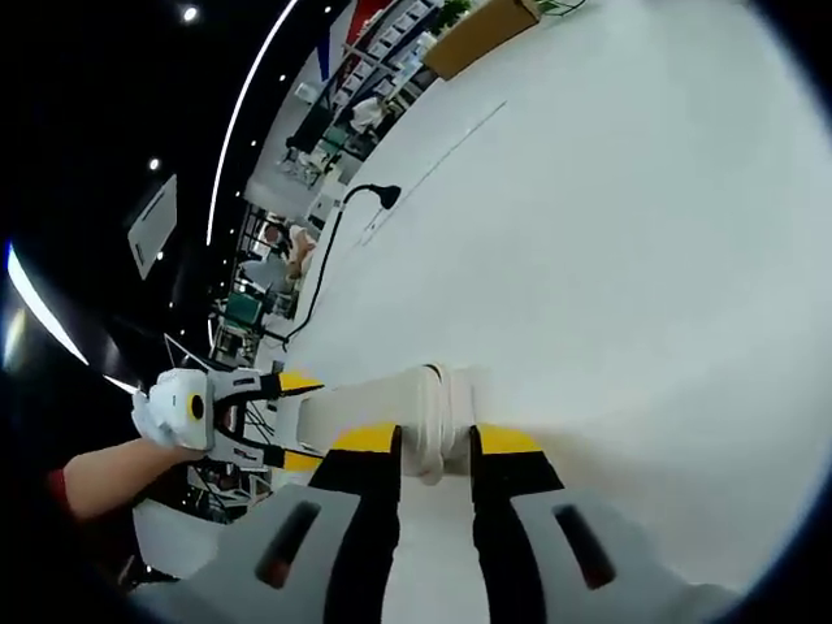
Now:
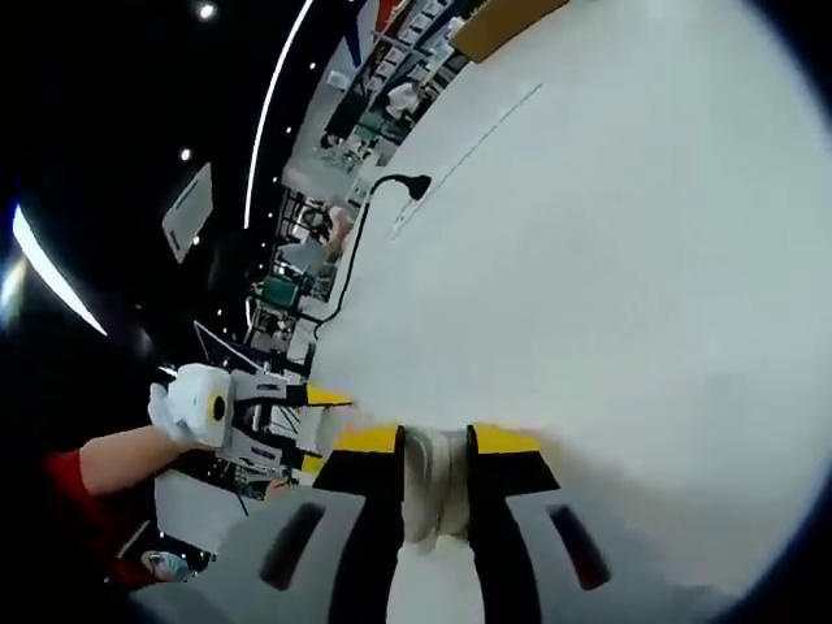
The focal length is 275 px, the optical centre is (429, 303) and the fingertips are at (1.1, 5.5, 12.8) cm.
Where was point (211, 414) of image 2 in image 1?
[191, 412]
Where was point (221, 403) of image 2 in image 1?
[200, 402]
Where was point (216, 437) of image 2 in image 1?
[198, 437]
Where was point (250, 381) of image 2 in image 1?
[226, 378]
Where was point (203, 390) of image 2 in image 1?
[181, 390]
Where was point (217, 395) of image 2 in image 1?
[195, 394]
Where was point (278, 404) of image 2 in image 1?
[254, 400]
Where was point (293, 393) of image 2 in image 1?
[267, 383]
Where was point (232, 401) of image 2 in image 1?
[210, 401]
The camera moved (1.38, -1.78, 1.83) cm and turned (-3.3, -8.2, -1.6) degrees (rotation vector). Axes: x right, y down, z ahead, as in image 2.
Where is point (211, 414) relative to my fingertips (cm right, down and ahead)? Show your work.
In image 1: (191, 412)
Lens distortion: too large to triangulate
Estimated depth ≈ 16.1 cm
Right of the camera ≈ -18.3 cm
Down from the camera ≈ 9.3 cm
Offset = (right, down, depth) - fingertips = (-18.3, 9.3, 16.1) - (1.1, 5.5, 12.8) = (-19.4, 3.8, 3.3) cm
If I closed now, would that point be between the fingertips? no
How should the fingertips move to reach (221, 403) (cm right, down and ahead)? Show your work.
In image 1: (200, 402)
Lens distortion: too large to triangulate
Estimated depth ≈ 17.9 cm
Right of the camera ≈ -18.4 cm
Down from the camera ≈ 8.9 cm
Offset = (right, down, depth) - fingertips = (-18.4, 8.9, 17.9) - (1.1, 5.5, 12.8) = (-19.5, 3.4, 5.1) cm
If I closed now, would that point be between the fingertips? no
